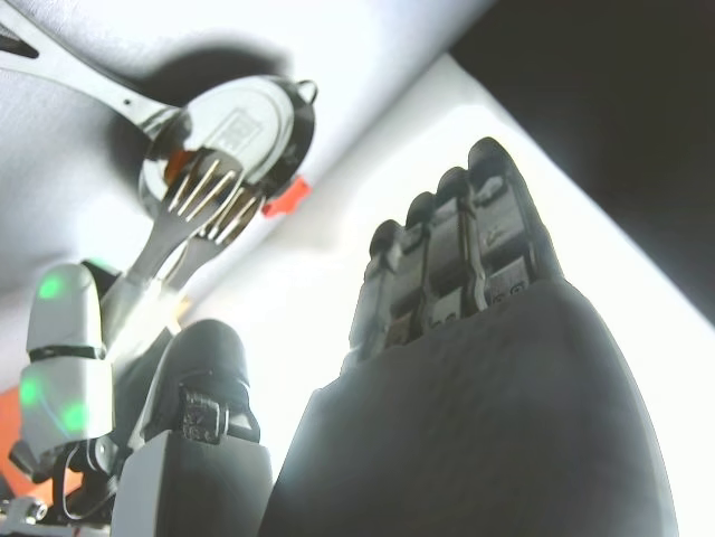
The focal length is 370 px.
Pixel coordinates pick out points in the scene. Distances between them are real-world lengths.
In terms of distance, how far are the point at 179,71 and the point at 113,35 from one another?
0.045 meters

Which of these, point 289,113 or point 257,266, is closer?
point 289,113

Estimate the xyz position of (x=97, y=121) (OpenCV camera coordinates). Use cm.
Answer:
(-16.4, -9.5, 20.9)

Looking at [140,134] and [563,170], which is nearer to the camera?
[140,134]

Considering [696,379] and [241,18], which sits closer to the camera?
[241,18]

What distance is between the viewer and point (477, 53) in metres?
0.509

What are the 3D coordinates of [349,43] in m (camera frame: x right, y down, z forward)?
(-0.029, -0.212, 0.320)

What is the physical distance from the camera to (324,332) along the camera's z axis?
50.4cm

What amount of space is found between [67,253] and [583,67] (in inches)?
24.64

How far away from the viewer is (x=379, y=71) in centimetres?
39.3

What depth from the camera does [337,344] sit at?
1.637ft

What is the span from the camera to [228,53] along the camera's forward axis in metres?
0.241

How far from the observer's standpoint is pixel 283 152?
1.157ft

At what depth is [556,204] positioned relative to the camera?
0.463 metres

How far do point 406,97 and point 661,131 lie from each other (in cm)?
34.7

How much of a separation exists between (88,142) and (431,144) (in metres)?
0.371

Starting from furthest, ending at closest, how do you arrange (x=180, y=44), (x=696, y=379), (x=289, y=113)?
1. (x=696, y=379)
2. (x=289, y=113)
3. (x=180, y=44)

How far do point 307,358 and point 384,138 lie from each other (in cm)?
31.5

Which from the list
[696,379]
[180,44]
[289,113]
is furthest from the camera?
[696,379]

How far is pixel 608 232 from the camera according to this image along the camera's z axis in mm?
447

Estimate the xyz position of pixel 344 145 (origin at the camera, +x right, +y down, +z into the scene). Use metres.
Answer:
(-0.049, -0.179, 0.473)

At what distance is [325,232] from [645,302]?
1.334 feet

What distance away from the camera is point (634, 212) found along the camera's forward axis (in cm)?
49.8
